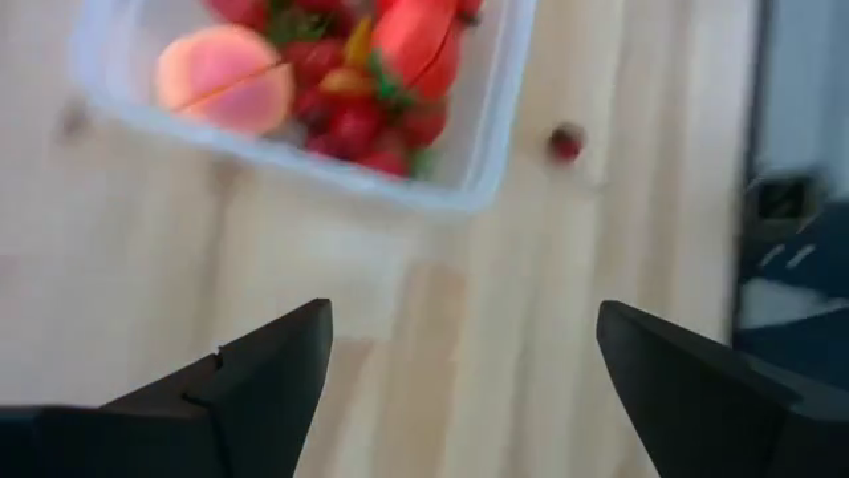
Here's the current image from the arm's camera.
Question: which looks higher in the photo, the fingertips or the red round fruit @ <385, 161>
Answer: the red round fruit @ <385, 161>

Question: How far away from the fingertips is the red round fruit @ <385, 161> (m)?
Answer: 0.128

